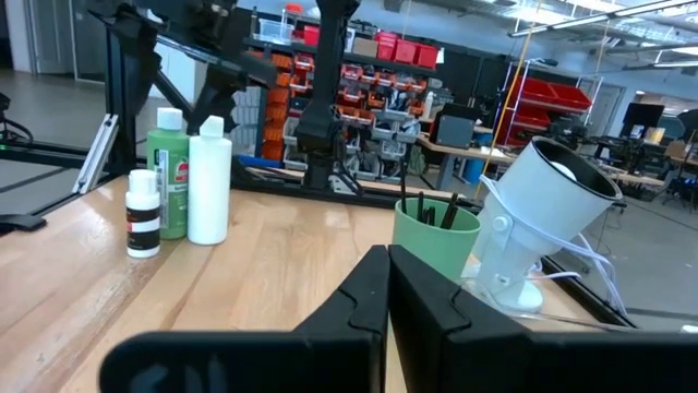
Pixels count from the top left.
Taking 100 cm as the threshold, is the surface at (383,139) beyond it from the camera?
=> yep
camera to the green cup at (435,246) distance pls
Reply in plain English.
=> In camera coordinates, the green cup at (435,246) has a depth of 32.3 cm.
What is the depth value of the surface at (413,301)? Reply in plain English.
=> The surface at (413,301) sits 7.4 cm from the camera.
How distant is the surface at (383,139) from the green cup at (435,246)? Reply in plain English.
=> The straight-line distance between the green cup at (435,246) and the surface at (383,139) is 193.8 cm.
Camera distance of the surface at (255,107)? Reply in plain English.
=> From the lens, the surface at (255,107) is about 251.5 cm away.
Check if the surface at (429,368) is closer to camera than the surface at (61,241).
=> yep
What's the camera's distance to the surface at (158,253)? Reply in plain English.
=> In this image, the depth of the surface at (158,253) is roughly 42.0 cm.
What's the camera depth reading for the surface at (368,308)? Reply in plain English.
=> Looking through the camera, the surface at (368,308) is about 6.6 cm away.
